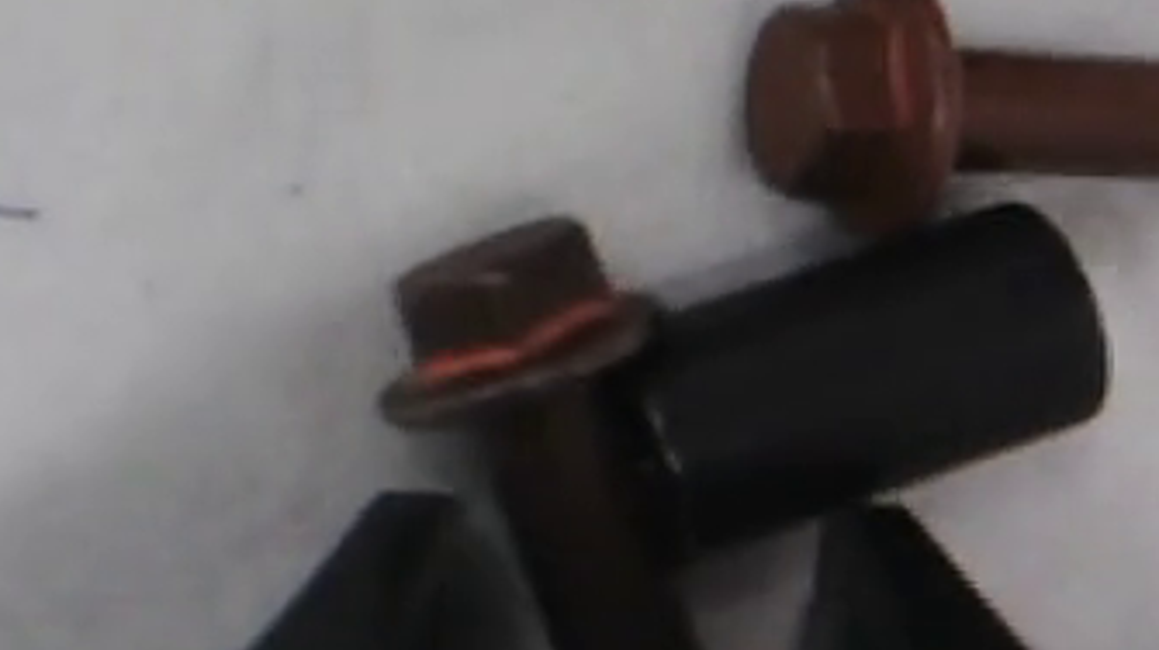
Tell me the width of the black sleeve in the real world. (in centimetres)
1.7 cm
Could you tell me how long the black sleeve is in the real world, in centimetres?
3.5 cm
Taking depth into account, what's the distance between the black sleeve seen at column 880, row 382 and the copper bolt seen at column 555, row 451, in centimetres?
2.3 cm
